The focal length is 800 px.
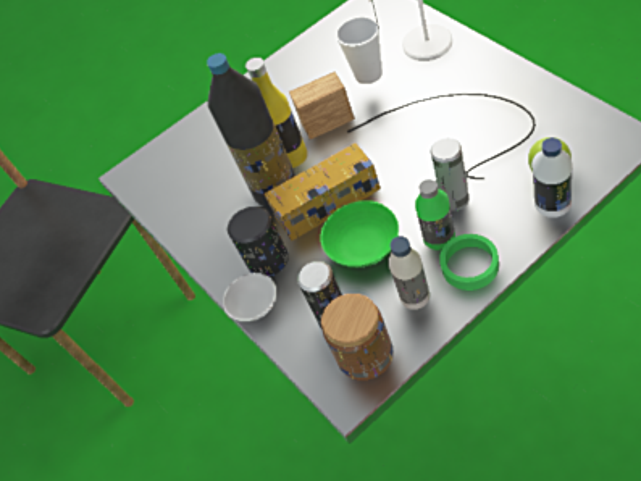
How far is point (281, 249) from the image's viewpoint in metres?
1.345

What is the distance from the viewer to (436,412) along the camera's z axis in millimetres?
2146

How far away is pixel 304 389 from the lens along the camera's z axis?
4.013 feet

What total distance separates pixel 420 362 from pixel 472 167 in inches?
15.26

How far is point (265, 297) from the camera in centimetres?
133.9

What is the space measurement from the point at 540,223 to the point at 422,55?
47.6 cm

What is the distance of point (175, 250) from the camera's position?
1455mm

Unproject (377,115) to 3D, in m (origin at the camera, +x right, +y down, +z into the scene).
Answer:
(0.109, -0.242, 1.534)

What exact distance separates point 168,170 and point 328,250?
0.422 m

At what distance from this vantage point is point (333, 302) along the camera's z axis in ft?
3.808

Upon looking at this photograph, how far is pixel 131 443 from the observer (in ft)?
7.654

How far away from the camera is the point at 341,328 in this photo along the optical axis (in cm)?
113.1

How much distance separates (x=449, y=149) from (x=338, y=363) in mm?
381

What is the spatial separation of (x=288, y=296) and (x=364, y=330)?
24.5 centimetres

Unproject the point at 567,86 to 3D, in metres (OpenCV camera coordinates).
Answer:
(0.462, -0.289, 1.458)

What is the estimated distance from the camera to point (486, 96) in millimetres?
1488

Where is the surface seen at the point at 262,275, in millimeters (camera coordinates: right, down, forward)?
(-96, 58, 1339)
